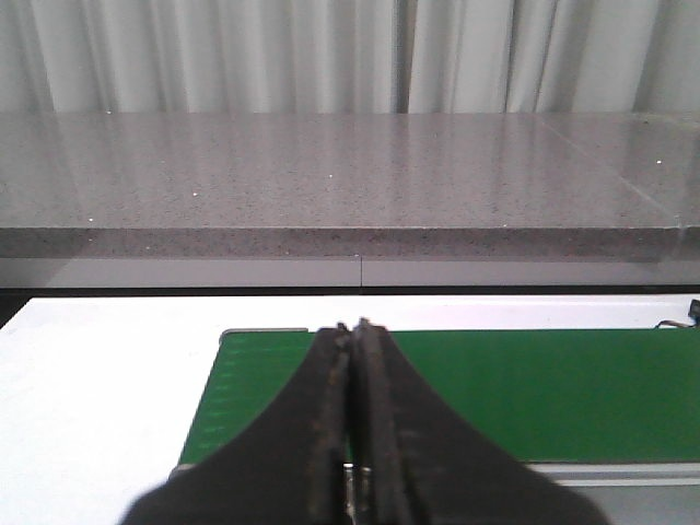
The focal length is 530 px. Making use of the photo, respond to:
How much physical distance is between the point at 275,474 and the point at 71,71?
1327mm

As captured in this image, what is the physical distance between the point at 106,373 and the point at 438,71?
0.96 m

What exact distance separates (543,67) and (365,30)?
0.40m

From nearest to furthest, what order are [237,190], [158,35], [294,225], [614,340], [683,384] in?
[683,384], [614,340], [294,225], [237,190], [158,35]

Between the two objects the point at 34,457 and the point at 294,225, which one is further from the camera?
the point at 294,225

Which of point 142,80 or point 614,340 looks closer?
point 614,340

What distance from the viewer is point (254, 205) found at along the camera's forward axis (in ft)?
2.30

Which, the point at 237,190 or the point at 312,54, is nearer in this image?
the point at 237,190

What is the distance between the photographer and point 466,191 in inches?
29.40

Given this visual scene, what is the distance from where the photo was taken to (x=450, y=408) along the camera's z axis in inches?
3.24

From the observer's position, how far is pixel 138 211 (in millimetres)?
681

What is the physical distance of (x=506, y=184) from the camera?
2.543 feet

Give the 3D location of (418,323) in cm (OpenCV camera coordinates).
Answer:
(7.8, 9.8, 62.2)

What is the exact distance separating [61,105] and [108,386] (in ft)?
2.94

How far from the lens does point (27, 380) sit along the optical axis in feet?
1.75

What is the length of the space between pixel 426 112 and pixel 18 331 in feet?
3.04

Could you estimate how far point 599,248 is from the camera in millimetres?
645

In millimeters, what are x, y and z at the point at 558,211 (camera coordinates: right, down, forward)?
(261, -34, 679)

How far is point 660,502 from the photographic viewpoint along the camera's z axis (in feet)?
1.22

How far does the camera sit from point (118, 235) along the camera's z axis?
64.1 cm

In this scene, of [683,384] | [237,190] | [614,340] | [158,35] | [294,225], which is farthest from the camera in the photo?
[158,35]

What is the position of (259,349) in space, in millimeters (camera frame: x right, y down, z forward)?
(-79, 97, 468)

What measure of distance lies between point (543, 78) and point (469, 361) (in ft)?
3.12
